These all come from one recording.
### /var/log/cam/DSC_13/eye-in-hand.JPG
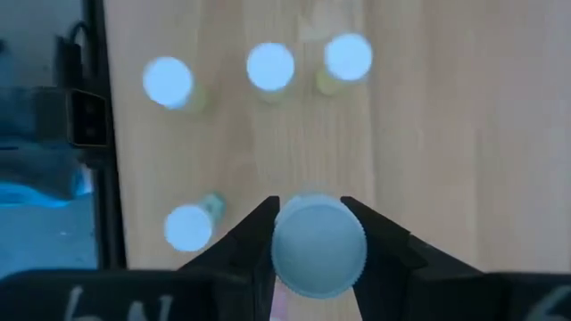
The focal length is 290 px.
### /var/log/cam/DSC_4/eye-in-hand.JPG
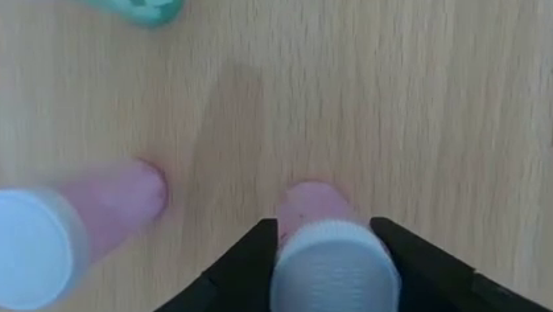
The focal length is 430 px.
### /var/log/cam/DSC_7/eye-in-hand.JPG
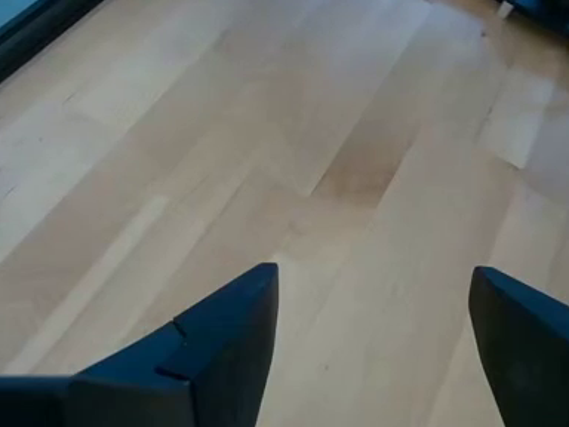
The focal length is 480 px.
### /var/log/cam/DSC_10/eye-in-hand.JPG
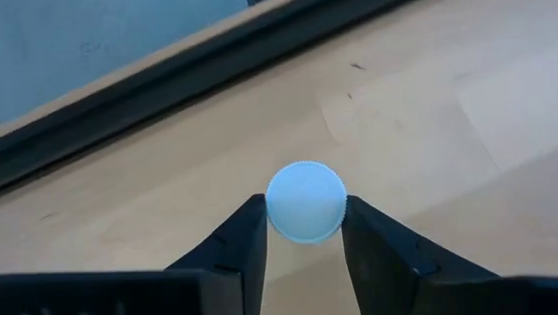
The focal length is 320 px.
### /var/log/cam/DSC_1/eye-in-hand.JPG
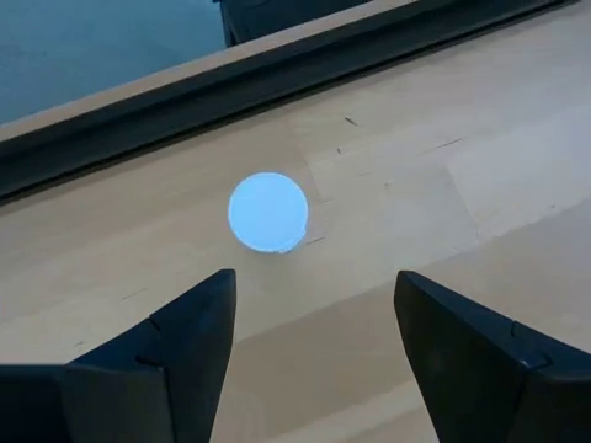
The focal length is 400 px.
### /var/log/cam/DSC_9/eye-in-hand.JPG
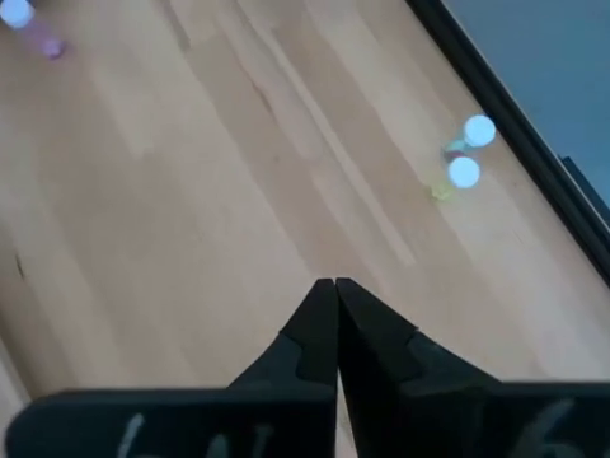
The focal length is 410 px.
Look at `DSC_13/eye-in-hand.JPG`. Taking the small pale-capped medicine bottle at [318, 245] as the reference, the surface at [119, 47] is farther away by 5 inches.
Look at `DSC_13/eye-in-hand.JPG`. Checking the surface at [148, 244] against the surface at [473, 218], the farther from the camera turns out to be the surface at [473, 218].
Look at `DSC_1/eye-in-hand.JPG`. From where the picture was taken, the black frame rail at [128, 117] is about 7 inches away.
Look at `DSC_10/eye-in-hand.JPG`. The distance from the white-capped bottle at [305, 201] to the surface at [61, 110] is 5 inches.
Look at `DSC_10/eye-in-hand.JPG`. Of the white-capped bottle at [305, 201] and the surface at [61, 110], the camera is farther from the surface at [61, 110].
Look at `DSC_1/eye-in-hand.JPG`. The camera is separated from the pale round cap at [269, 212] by 5 inches.
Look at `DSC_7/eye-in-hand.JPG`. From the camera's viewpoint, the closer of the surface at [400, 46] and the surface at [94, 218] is the surface at [94, 218].
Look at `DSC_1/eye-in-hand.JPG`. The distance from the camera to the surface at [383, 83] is 8 inches.
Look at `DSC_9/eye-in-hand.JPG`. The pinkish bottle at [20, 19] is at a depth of 15 inches.
